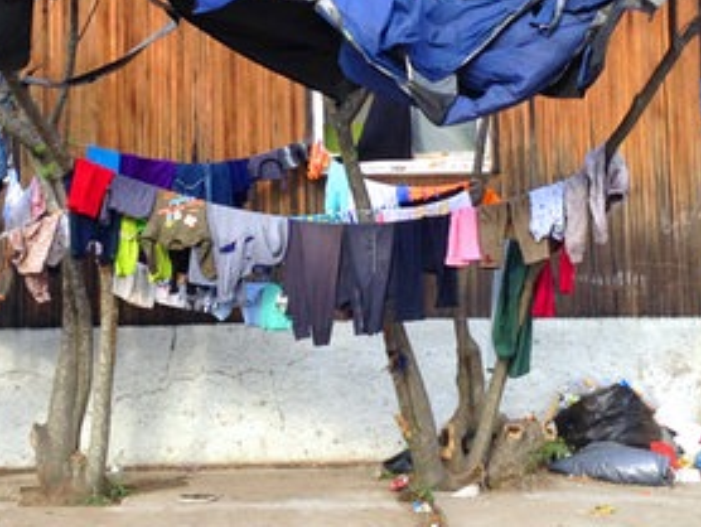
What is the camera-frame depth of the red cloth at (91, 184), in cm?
759.0
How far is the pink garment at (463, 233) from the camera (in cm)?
773.4
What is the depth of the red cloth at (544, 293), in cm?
798.8
